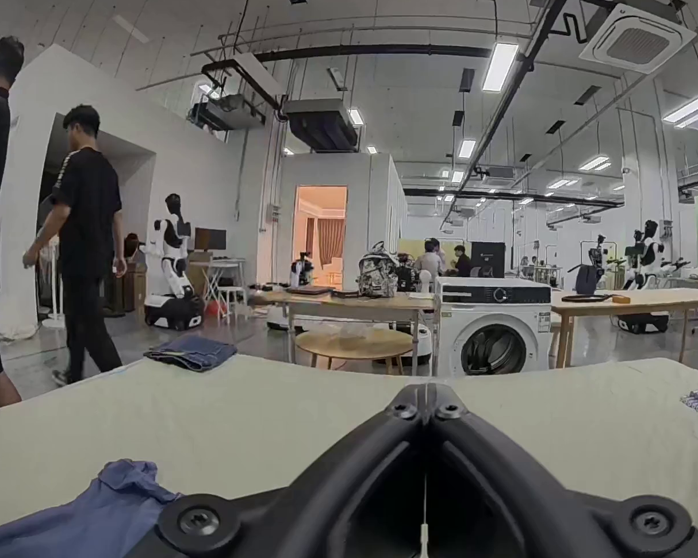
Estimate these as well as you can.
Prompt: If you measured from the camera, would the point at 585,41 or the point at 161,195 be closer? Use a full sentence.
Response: Comparing how far the point at 585,41 and the point at 161,195 are from the camera, the nearer is the point at 585,41.

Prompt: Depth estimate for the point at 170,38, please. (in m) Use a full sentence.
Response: Looking through the camera, the point at 170,38 is about 5.19 m away.

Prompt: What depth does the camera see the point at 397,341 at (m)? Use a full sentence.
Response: The point at 397,341 has a depth from the camera of 2.06 m.

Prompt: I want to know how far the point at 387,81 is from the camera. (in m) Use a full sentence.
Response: From where the picture was taken, the point at 387,81 is about 6.94 m away.

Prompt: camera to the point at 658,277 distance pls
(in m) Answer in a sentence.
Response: The distance between the camera and the point at 658,277 comes out to 3.01 m.

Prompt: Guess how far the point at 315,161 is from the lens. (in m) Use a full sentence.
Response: From where the picture was taken, the point at 315,161 is about 6.72 m away.

